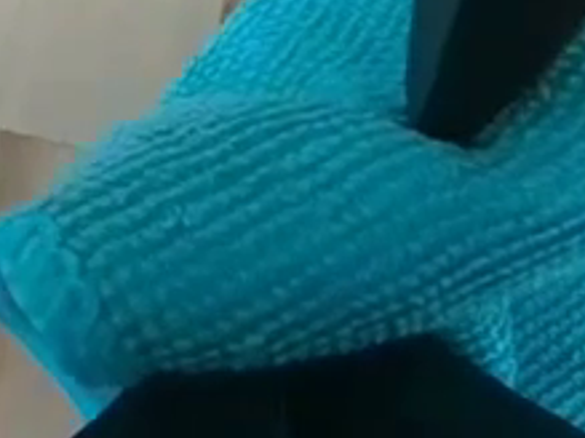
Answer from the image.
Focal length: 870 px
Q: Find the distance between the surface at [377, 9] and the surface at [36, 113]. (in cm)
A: roughly 4.3 centimeters
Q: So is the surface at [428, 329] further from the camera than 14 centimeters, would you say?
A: nope
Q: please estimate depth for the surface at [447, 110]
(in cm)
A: roughly 8.3 centimeters
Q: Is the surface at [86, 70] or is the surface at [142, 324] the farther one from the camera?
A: the surface at [86, 70]
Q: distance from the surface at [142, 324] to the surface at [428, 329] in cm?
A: roughly 2.7 centimeters
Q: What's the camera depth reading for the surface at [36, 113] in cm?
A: roughly 10.3 centimeters
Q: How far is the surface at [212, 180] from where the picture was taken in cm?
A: roughly 7.8 centimeters
